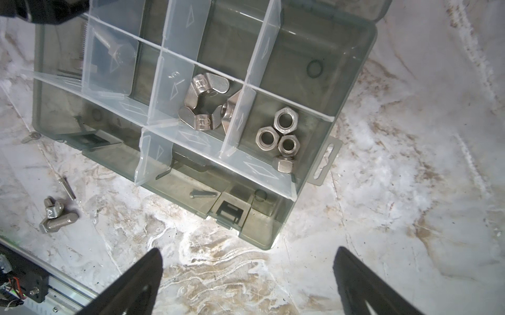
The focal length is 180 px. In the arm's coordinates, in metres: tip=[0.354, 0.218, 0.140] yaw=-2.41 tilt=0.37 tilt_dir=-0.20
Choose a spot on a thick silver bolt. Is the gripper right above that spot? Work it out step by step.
Thick silver bolt: at (59, 222)
Going straight down, the gripper lands at: (270, 183)
Error right in the picture ≈ -0.326 m
Error up in the picture ≈ -0.074 m
Picture right, in the arm's axes = (cos(yaw), sin(yaw)) = (cos(-2.41), sin(-2.41)) = (-0.744, -0.668)
Picture up, in the arm's axes = (-sin(yaw), cos(yaw)) = (0.668, -0.744)
Move = error right * picture right + error up * picture up = -0.326 * (-0.744, -0.668) + (-0.074) * (0.668, -0.744) = (0.193, 0.273) m
Target = tip + move = (0.354, 0.218) + (0.193, 0.273) = (0.547, 0.491) m
Length of the move = sqrt(0.193^2 + 0.273^2) = 0.334 m
Lined up (within 0.02 m)? 0.334 >= 0.02, so no
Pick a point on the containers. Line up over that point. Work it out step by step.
Containers: at (175, 81)
Going straight down, the gripper lands at: (270, 183)
Error right in the picture ≈ -0.090 m
Error up in the picture ≈ 0.105 m
Picture right, in the arm's axes = (cos(yaw), sin(yaw)) = (cos(-2.41), sin(-2.41)) = (-0.744, -0.668)
Picture up, in the arm's axes = (-sin(yaw), cos(yaw)) = (0.668, -0.744)
Move = error right * picture right + error up * picture up = -0.090 * (-0.744, -0.668) + 0.105 * (0.668, -0.744) = (0.137, -0.018) m
Target = tip + move = (0.354, 0.218) + (0.137, -0.018) = (0.491, 0.200) m
Length of the move = sqrt(0.137^2 + (-0.018)^2) = 0.138 m
Lined up to begin with (within 0.02 m)? 0.138 >= 0.02, so no
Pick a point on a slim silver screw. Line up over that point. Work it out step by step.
Slim silver screw: at (66, 188)
Going straight down, the gripper lands at: (270, 183)
Error right in the picture ≈ -0.314 m
Error up in the picture ≈ -0.025 m
Picture right, in the arm's axes = (cos(yaw), sin(yaw)) = (cos(-2.41), sin(-2.41)) = (-0.744, -0.668)
Picture up, in the arm's axes = (-sin(yaw), cos(yaw)) = (0.668, -0.744)
Move = error right * picture right + error up * picture up = -0.314 * (-0.744, -0.668) + (-0.025) * (0.668, -0.744) = (0.217, 0.228) m
Target = tip + move = (0.354, 0.218) + (0.217, 0.228) = (0.571, 0.446) m
Length of the move = sqrt(0.217^2 + 0.228^2) = 0.315 m
Lined up to begin with (within 0.02 m)? 0.315 >= 0.02, so no
